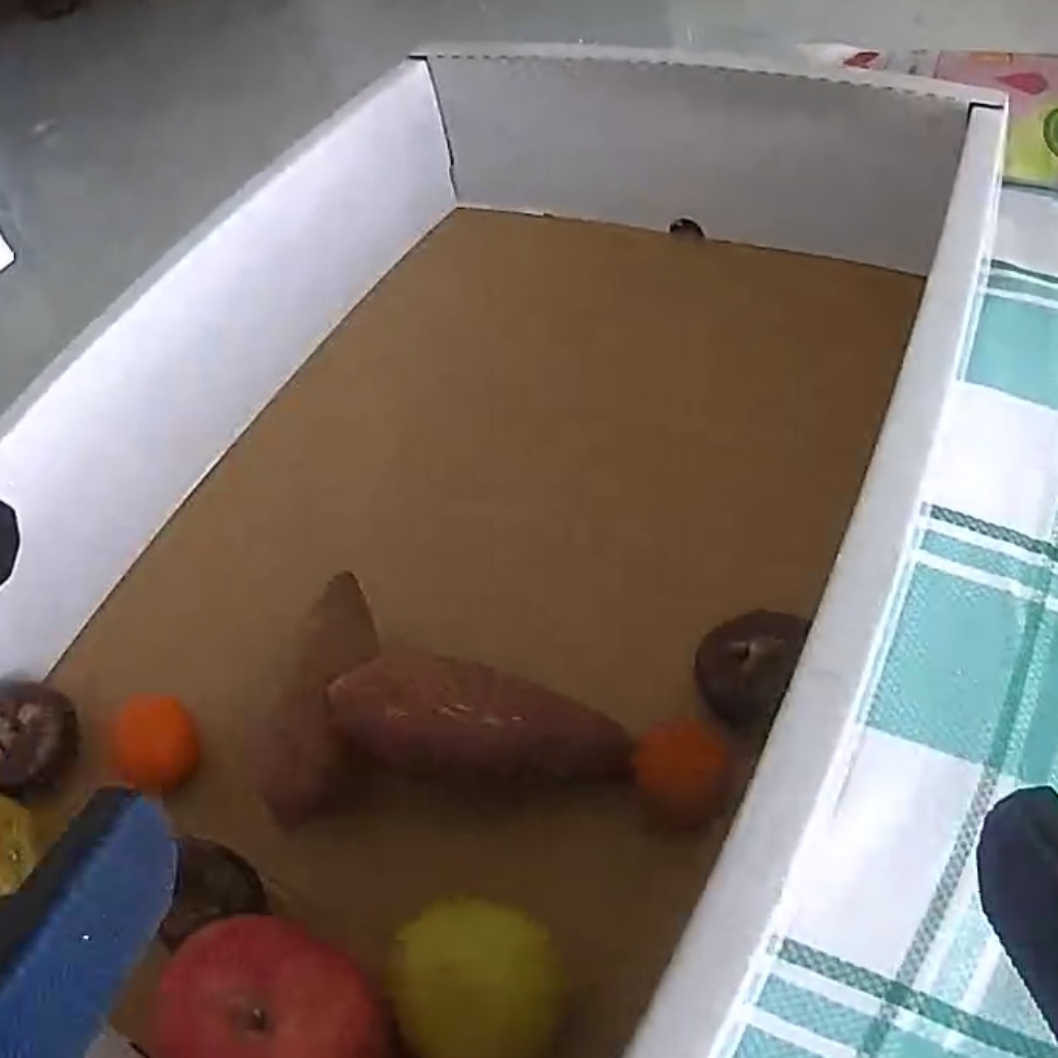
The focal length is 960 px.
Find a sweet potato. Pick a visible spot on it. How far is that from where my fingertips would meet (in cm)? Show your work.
Where the fingertips would meet: pixel (579, 782), depth ≈ 12.9 cm
Sweet potato: pixel (414, 708), depth ≈ 28.4 cm
Forward = object depth − fingertip depth = 28.4 − 12.9 = 15.5 cm
Right of the fingertips ≈ -4.9 cm
Down from the fingertips ≈ 2.1 cm
Distance = √(forward² + right² + down²) = √(15.5² + (-4.9)² + 2.1²) = 16.4 cm
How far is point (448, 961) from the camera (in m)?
0.226
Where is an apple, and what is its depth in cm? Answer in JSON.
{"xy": [267, 1037], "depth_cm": 20.6}
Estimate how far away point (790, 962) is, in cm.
25.2
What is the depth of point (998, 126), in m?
0.346
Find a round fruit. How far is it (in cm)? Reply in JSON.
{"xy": [474, 973], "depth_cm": 22.3}
